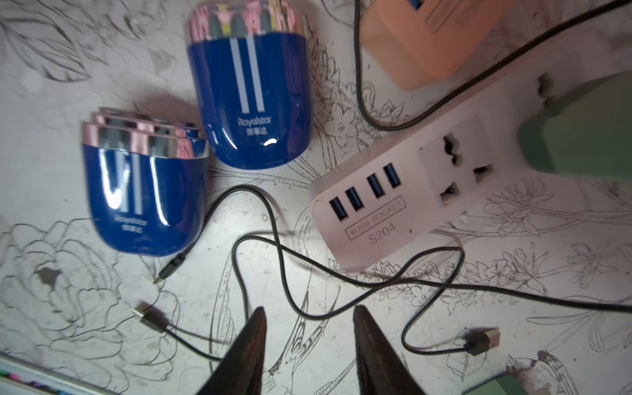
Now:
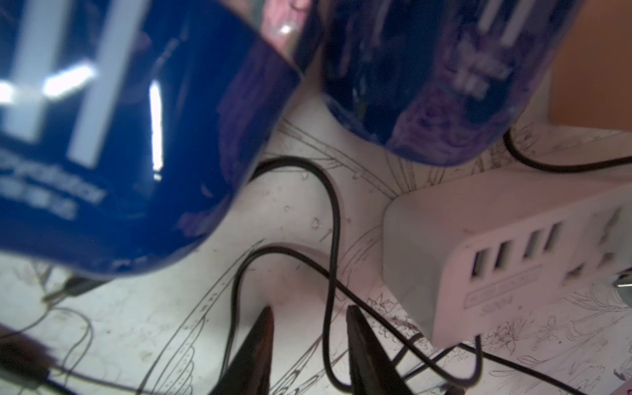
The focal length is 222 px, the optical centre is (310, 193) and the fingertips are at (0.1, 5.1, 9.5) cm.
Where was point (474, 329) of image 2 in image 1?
[375, 254]
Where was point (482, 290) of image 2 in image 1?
[356, 224]
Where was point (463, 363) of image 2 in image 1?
[472, 309]
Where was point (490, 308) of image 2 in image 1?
[377, 236]
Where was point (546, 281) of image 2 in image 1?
[420, 205]
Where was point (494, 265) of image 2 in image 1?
[353, 206]
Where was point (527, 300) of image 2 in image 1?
[413, 223]
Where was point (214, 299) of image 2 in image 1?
[228, 275]
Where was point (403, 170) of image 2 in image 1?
[304, 168]
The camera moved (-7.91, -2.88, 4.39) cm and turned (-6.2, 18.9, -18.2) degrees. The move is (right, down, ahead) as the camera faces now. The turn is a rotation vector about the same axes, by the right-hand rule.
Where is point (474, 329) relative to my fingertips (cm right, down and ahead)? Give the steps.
In image 1: (375, 254)
Lens distortion: small
Corrected for the turn = (375, 254) rotated by (6.2, -18.9, 18.2) degrees = (283, 233)
Parallax in x = 283 − 474 = -191 px
Pixels from centre = 283 − 310 = -27 px
Depth = (focal length × move right − pixels from centre × move ahead) / parallax = (222 × (-7.91) − (-27) × 4.39) / (-191) = (-1756.02 − (-118.53)) / (-191) = -1637.49 / (-191) = 8.6 cm
Right of the camera ≈ 6.4 cm
Down from the camera ≈ 4.9 cm
From the fingertips = (right, down, depth) − fingertips = (6.4, 4.9, 8.6) − (0.1, 5.1, 9.5) = (6.3, -0.2, -0.9) cm
Would closing now pinch that exact spot? no
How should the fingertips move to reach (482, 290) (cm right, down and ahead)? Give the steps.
In image 1: (356, 224)
Lens distortion: small
Corrected for the turn = (356, 224) rotated by (6.2, -18.9, 18.2) degrees = (275, 201)
Parallax in x = 275 − 482 = -207 px
Pixels from centre = 275 − 310 = -35 px
Depth = (focal length × move right − pixels from centre × move ahead) / parallax = (222 × (-7.91) − (-35) × 4.39) / (-207) = (-1756.02 − (-153.65)) / (-207) = -1602.37 / (-207) = 7.7 cm
Right of the camera ≈ 5.9 cm
Down from the camera ≈ 3.2 cm
From the fingertips = (right, down, depth) − fingertips = (5.9, 3.2, 7.7) − (0.1, 5.1, 9.5) = (5.8, -1.9, -1.8) cm
Would closing now pinch that exact spot? no
